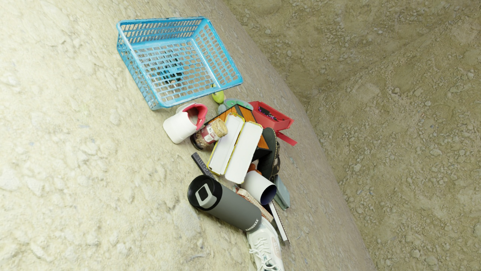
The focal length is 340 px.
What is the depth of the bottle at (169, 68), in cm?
110.1
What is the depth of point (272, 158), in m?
1.291
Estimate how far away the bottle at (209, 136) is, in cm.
104.8
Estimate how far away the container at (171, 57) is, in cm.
102.1
